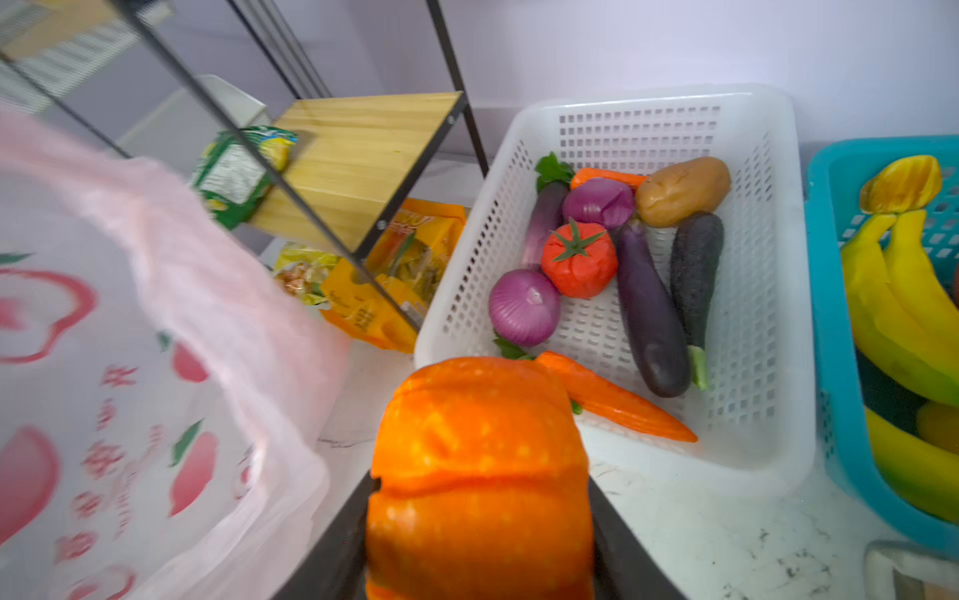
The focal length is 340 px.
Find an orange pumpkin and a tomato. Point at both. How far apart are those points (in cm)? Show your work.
Orange pumpkin: at (481, 465), depth ≈ 6.6 cm
Tomato: at (581, 263), depth ≈ 32.5 cm
Offset in the image plane ≈ 11.7 cm
Depth offset = 32.5 − 6.6 = 25.9 cm
Distance = √(offset in the image plane² + depth offset²) = √(11.7² + 25.9²) = 28.4 cm
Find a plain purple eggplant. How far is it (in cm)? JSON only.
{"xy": [651, 317], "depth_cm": 29.2}
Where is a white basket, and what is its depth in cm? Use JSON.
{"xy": [750, 419], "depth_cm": 22.2}
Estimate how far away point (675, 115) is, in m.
0.357
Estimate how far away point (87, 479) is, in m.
0.204
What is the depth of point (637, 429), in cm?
28.1
